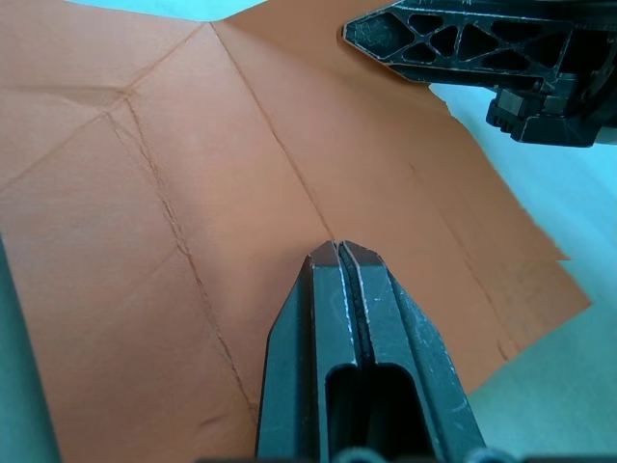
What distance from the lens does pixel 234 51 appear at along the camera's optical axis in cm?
12.5

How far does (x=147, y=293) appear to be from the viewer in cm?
8.3

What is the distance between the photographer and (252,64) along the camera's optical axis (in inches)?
4.92

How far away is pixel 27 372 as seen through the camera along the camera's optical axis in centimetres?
7.1

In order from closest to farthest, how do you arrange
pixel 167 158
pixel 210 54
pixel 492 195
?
pixel 167 158, pixel 210 54, pixel 492 195

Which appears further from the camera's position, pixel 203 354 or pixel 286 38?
pixel 286 38

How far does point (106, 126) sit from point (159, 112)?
14 mm

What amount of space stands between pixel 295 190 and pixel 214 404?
60mm

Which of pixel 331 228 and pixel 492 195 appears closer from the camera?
pixel 331 228

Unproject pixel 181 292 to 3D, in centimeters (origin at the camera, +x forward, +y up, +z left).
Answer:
(8.5, -1.4, 2.9)

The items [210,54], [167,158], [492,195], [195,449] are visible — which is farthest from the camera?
[492,195]

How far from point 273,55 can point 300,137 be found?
3.3 cm

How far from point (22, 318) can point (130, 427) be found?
0.099ft

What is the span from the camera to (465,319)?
0.364 feet

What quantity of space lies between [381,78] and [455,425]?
0.12 m

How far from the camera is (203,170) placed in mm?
102

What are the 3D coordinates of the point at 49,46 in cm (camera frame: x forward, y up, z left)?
(9.8, 4.7, 6.7)

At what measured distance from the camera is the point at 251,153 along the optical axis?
11.0 centimetres

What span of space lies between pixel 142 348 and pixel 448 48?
126 mm

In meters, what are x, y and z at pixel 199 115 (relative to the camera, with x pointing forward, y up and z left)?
(0.109, 0.033, 0.031)

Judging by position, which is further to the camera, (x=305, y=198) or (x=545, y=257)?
(x=545, y=257)

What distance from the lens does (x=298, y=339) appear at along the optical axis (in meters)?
0.07

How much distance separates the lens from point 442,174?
138 mm
